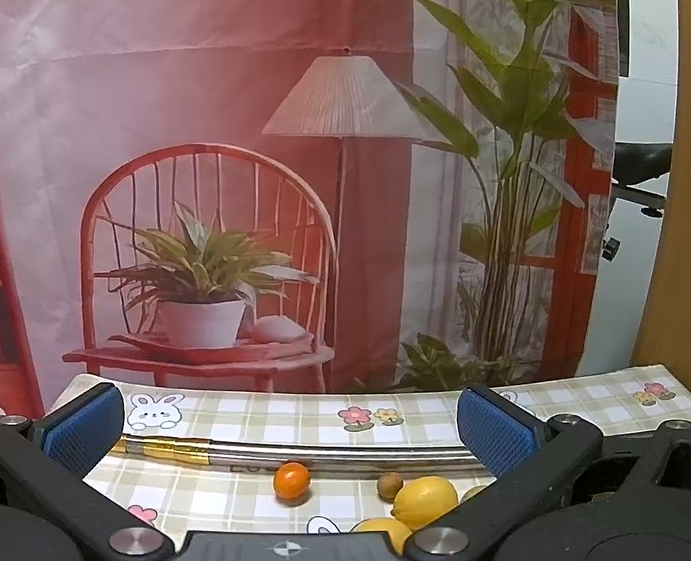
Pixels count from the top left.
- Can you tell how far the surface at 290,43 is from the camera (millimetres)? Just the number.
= 643
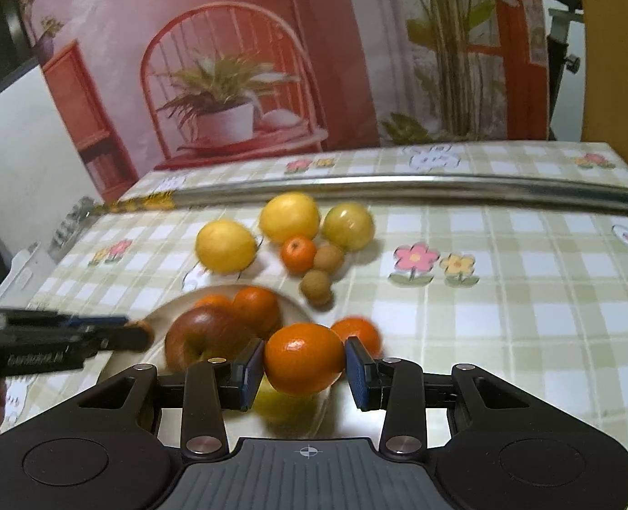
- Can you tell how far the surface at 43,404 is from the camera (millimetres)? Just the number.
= 262
